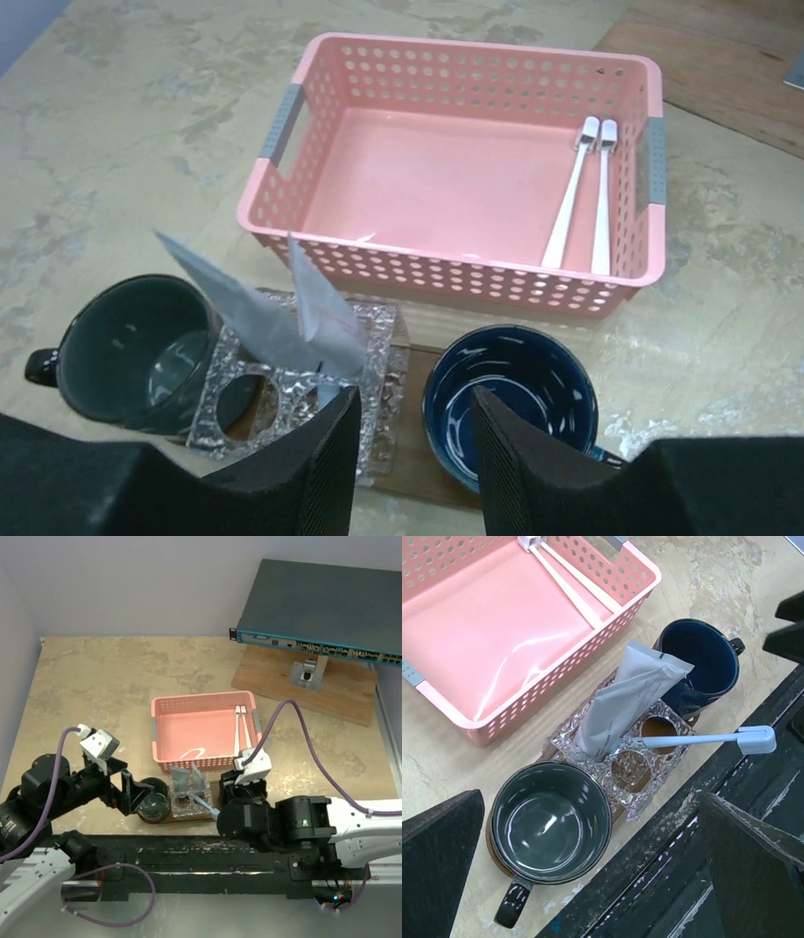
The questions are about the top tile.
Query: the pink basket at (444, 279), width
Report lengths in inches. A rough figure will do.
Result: 12 inches
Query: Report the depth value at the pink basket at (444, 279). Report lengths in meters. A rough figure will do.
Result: 0.36 meters
